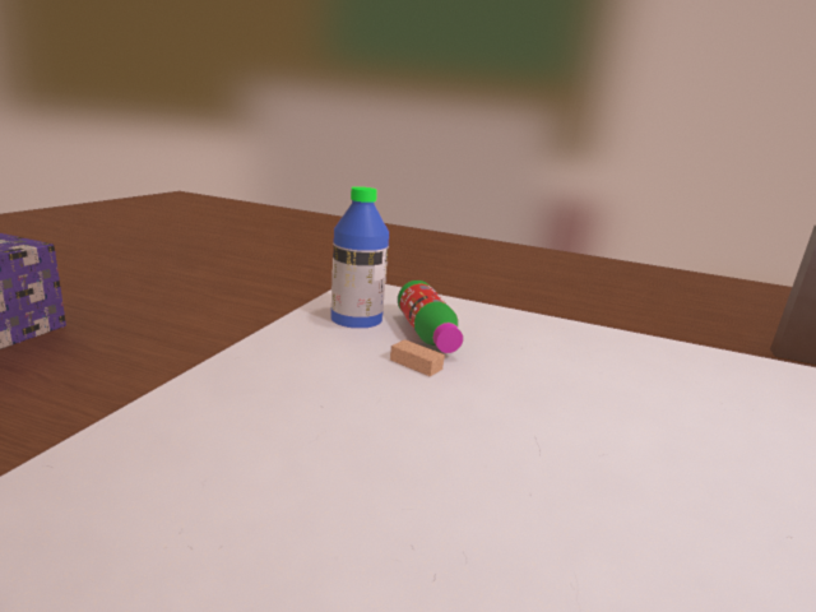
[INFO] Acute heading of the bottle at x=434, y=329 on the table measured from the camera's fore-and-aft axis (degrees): 17
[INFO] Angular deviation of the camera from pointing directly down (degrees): 70
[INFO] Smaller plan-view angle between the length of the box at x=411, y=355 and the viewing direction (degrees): 55
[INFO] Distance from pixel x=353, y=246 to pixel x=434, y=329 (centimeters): 13.2
